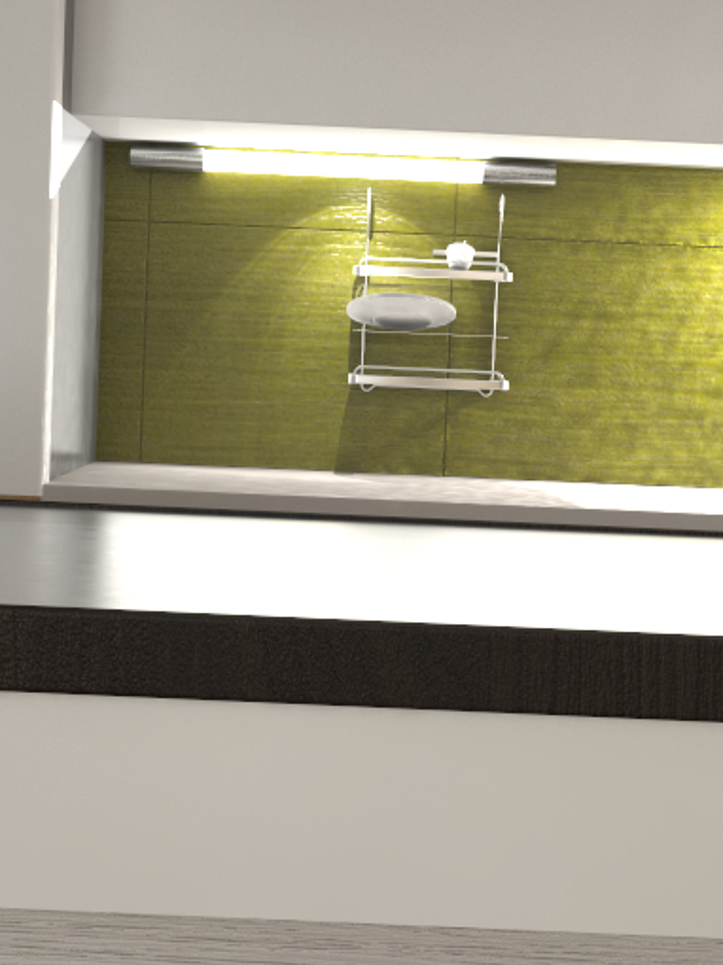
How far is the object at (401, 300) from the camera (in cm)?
278.1
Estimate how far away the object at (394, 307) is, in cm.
278.0
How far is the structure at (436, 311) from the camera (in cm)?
281.1
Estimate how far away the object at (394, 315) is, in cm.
277.9
